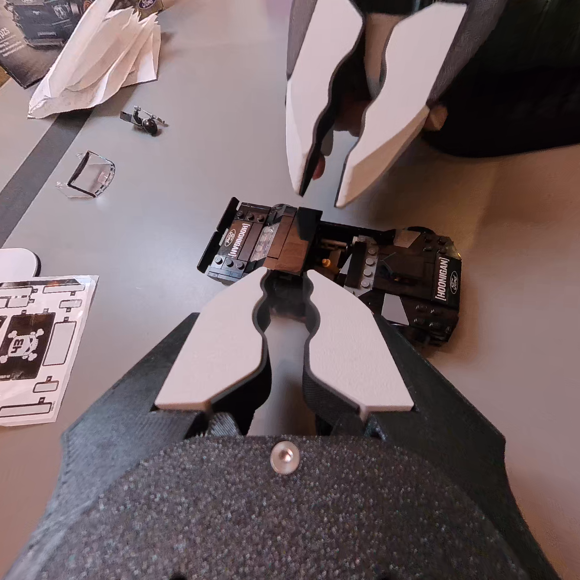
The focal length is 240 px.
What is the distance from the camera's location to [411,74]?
10.9 cm

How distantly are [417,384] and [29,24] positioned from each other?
593 mm

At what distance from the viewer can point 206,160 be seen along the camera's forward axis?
25.0cm

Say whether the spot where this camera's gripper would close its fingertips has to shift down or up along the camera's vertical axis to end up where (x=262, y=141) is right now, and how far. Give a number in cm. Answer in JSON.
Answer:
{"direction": "up", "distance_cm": 14.5}

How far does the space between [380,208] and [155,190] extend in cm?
21.3

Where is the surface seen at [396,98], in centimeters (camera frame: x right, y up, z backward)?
(4.9, 8.8, -11.1)

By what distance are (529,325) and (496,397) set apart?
53 mm

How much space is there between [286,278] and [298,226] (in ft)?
0.117

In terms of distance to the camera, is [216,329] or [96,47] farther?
[96,47]

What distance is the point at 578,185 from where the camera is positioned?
0.191 meters

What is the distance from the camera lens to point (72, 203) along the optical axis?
244 mm

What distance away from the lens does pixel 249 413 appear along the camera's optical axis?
2.93 inches

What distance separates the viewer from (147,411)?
6.0 cm

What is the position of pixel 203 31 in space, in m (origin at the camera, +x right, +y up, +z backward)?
(-0.133, 0.396, -0.373)

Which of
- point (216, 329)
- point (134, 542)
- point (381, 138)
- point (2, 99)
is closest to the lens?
point (134, 542)

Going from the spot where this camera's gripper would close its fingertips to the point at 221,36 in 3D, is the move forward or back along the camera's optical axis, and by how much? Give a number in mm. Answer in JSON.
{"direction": "forward", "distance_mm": 216}

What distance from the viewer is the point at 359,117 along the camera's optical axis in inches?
6.57

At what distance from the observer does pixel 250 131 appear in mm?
262

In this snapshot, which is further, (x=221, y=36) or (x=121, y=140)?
(x=221, y=36)

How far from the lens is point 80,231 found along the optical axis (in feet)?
0.745

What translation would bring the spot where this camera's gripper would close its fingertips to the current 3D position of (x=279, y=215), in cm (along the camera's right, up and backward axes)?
(-0.6, 4.2, -2.4)

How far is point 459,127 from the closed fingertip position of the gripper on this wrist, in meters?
0.206

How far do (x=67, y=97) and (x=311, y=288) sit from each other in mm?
418

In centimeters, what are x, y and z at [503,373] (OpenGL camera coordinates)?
(12.6, -4.9, -14.4)

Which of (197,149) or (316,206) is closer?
(316,206)

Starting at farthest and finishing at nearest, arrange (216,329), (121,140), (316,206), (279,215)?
(121,140) > (316,206) > (279,215) > (216,329)

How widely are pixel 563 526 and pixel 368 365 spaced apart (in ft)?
0.474
